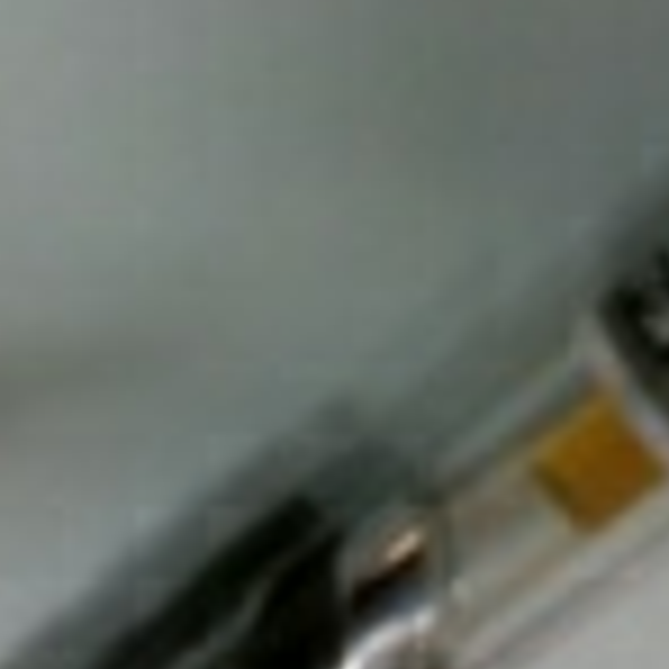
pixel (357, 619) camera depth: 6.8 centimetres
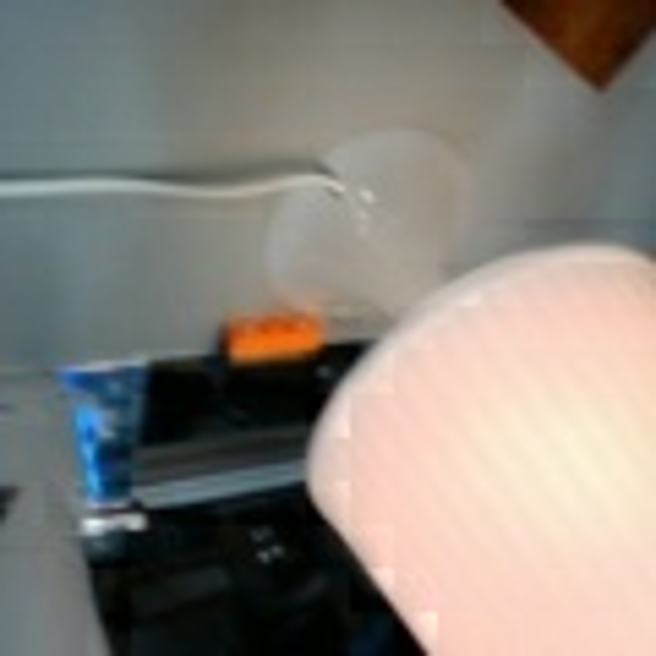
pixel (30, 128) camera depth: 36.2 centimetres
